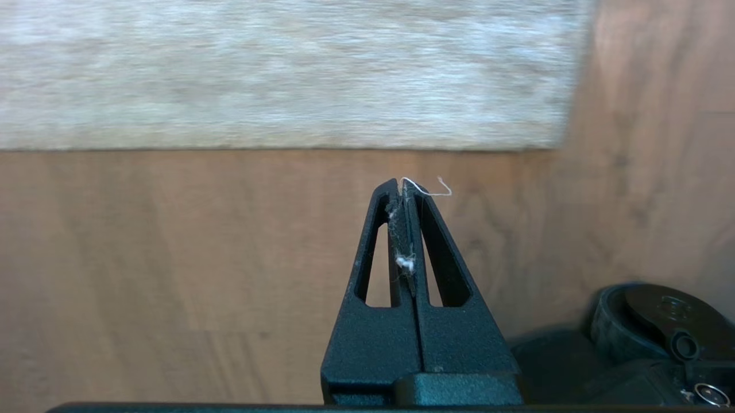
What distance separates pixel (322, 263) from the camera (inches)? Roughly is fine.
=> I'd estimate 20in.
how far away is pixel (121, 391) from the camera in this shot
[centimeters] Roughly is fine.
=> Pixel (121, 391) sits about 62cm away.
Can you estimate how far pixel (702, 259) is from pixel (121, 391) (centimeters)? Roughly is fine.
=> Somewhere around 90cm.
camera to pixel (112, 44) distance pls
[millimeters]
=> The depth is 398mm.
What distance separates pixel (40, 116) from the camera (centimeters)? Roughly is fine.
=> About 44cm from the camera.
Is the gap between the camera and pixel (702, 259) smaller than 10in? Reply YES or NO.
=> NO
